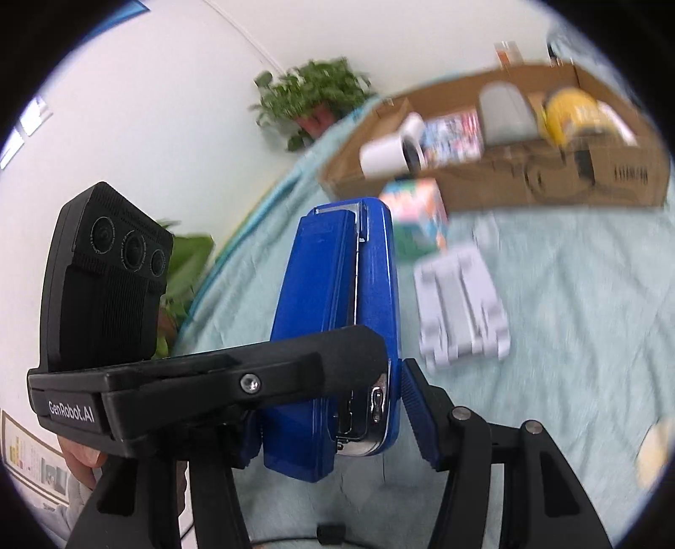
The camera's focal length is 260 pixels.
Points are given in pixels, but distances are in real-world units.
<question>The spot at (404, 101) to the spot at (416, 479), how far?</question>
<answer>58 cm.</answer>
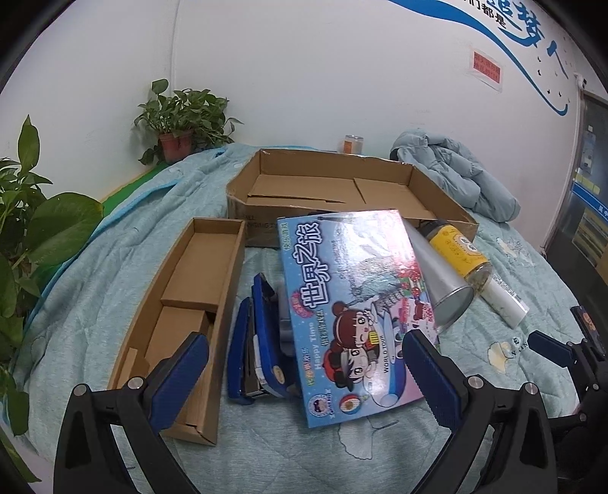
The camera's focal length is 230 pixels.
<question>The spot at (433, 133) to the spot at (312, 354), how far?</question>
<answer>88 cm.</answer>
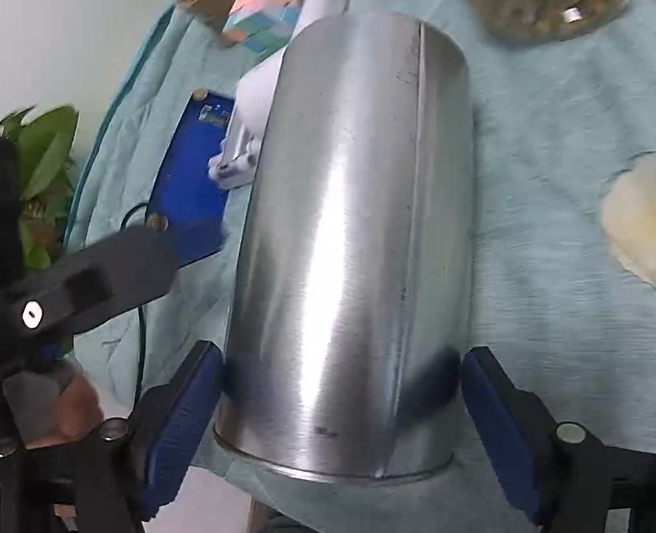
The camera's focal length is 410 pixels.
<question>The spot at (203, 166) to the spot at (431, 451), how far?</question>
<answer>24 cm.</answer>
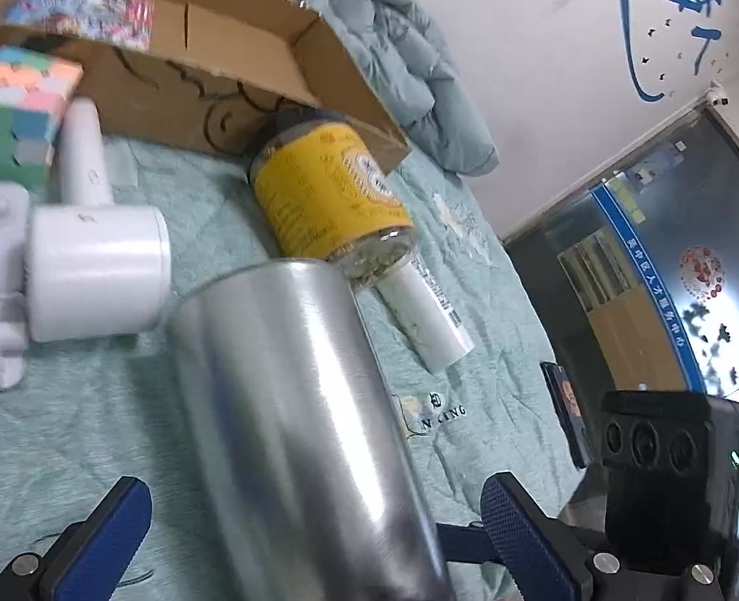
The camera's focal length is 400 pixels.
<question>The spot at (135, 190) to the spot at (623, 280), how far?</question>
<answer>286 cm.</answer>
